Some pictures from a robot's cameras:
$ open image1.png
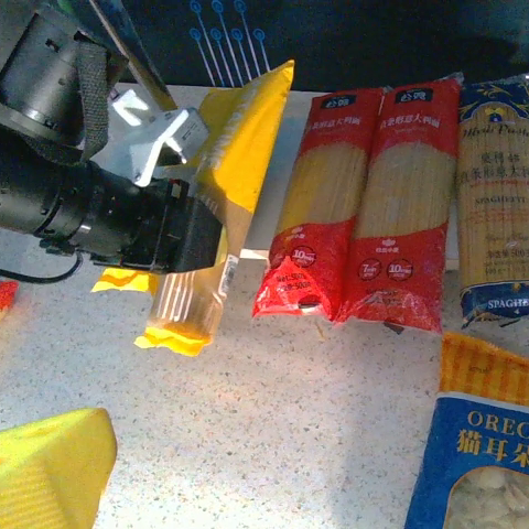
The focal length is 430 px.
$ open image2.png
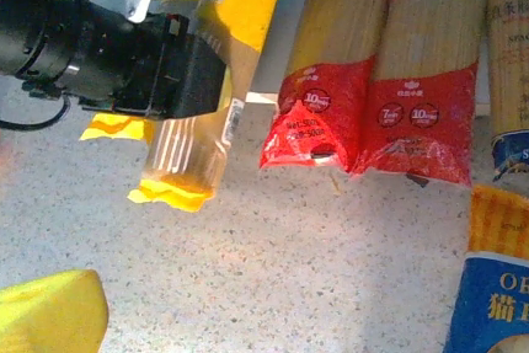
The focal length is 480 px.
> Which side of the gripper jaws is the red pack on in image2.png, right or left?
Right
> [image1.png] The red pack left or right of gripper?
Right
